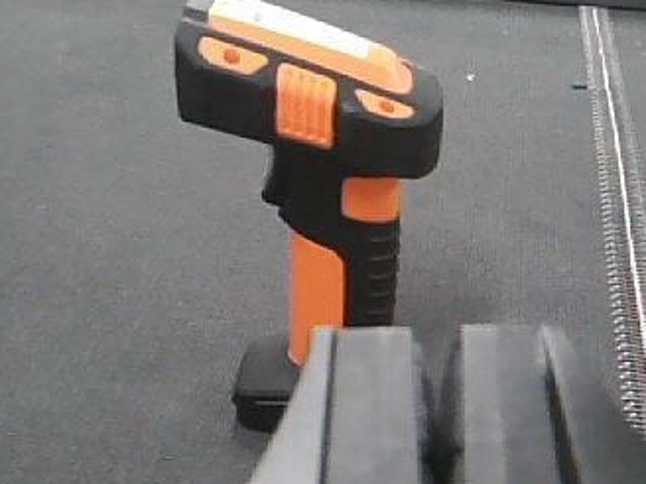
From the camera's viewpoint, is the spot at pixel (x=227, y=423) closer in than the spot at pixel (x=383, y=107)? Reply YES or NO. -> NO
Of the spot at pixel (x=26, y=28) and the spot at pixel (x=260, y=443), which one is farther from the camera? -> spot at pixel (x=26, y=28)
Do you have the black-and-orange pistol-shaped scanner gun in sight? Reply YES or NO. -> YES
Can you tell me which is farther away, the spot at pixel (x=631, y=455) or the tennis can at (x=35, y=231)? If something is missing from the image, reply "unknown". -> unknown
